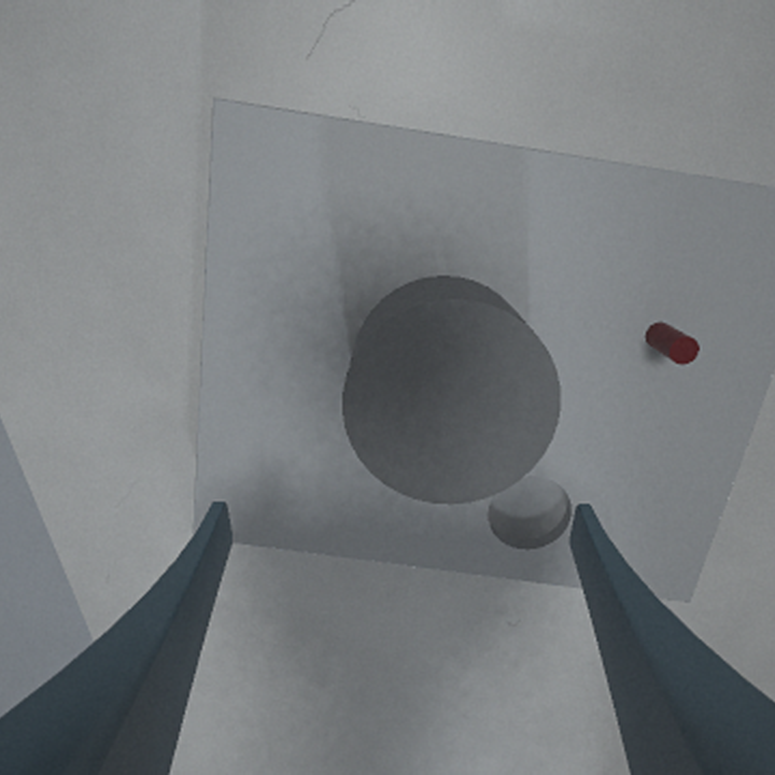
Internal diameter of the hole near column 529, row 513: 2.5 centimetres
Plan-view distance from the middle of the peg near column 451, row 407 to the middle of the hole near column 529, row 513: 5.5 centimetres
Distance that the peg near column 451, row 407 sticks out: 3.4 centimetres
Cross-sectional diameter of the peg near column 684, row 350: 0.7 centimetres
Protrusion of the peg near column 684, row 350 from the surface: 1.6 centimetres
